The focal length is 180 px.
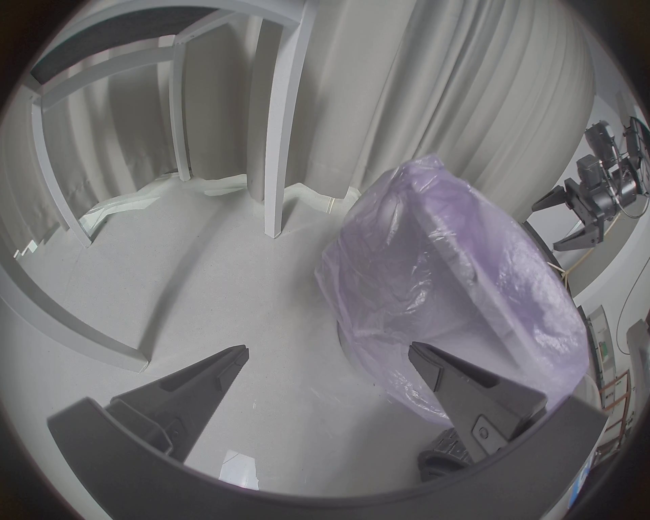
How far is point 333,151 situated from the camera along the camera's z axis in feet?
1.28

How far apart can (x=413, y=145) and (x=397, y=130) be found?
7.0cm

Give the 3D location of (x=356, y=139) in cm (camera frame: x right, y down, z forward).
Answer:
(7.1, -28.2, 36.0)

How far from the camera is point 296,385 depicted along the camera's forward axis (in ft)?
0.70

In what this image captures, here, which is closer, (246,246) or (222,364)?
(222,364)

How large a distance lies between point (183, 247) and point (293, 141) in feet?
1.11

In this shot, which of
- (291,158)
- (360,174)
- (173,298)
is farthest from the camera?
(360,174)

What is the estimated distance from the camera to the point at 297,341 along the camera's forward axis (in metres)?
0.25

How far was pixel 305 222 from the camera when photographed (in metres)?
0.43

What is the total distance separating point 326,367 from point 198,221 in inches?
15.76

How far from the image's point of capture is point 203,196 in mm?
405

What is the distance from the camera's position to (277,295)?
0.29 meters

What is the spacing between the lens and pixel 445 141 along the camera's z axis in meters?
0.47

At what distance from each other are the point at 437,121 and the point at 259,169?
47.5 centimetres

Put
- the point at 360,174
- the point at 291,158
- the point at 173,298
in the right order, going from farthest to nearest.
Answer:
the point at 360,174
the point at 291,158
the point at 173,298

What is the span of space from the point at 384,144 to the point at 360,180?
13.8 cm

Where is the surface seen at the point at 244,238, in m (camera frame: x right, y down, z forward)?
(-0.171, -0.047, 0.352)

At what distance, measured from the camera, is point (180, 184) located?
1.359 ft

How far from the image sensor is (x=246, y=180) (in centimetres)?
47.2

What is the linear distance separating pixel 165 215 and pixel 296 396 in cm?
48.2

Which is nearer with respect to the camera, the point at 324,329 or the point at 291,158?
the point at 324,329

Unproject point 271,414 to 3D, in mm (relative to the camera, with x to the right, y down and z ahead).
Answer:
(-73, 203, 181)
